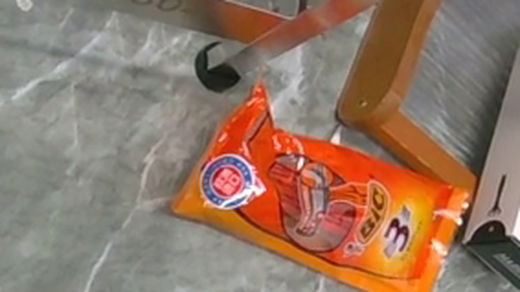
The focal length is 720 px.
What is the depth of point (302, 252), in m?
0.360
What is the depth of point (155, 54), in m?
0.340
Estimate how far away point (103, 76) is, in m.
0.325
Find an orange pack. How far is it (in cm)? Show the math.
Location: (355, 217)
Opposite edges: (296, 260), (344, 147)
Apparent size = √((344 - 296)² + (260 - 147)²) = 123 px
Real size ≈ 6.2 cm
Distance = focal length · real size / apparent size = 720 · 6.2 / 123 = 36.3 cm
